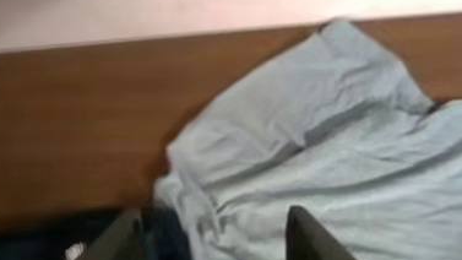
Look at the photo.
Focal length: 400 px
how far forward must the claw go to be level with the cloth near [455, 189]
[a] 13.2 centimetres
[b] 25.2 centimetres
b
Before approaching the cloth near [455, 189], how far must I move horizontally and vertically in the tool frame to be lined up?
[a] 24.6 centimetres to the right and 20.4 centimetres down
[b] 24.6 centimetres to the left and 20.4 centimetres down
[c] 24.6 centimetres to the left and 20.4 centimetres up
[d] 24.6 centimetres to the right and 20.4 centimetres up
a
